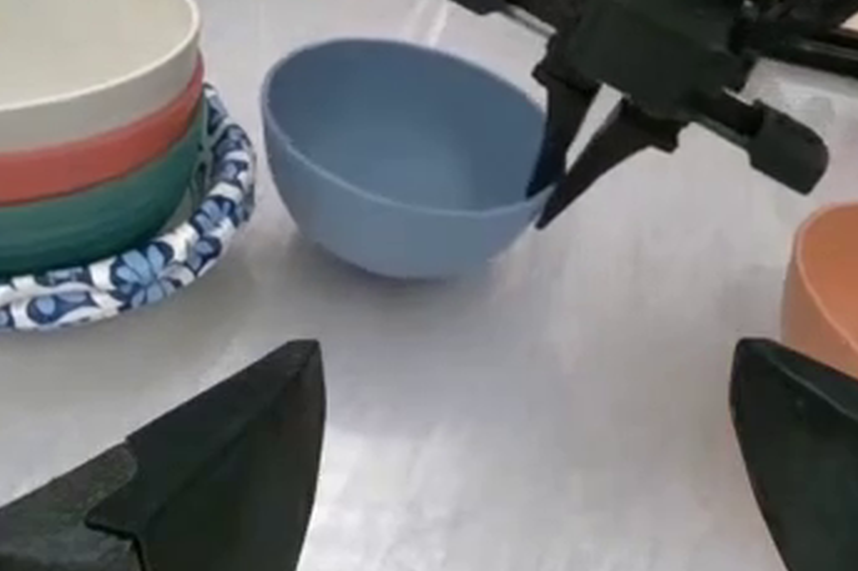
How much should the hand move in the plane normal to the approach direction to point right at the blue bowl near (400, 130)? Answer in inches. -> You'd move 1.6 in to the left and 1.5 in down.
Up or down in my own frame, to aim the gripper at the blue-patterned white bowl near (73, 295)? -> Shift down.
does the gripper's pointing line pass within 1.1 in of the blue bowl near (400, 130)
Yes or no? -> No.
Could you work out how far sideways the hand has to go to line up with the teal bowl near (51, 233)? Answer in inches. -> Around 6.4 in to the left.
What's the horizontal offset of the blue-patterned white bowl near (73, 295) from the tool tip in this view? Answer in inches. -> I'd say 6.2 in to the left.
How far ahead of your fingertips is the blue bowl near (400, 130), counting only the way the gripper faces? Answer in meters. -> Estimated 0.333 m.
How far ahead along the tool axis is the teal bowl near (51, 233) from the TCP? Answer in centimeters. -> About 18.7 cm, forward only.
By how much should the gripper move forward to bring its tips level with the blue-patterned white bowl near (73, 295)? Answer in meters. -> The blue-patterned white bowl near (73, 295): 0.185 m.
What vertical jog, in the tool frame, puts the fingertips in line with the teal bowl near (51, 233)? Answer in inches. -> The TCP, moving up or down in the end effector's frame to center on the teal bowl near (51, 233), needs to go 1.8 in down.
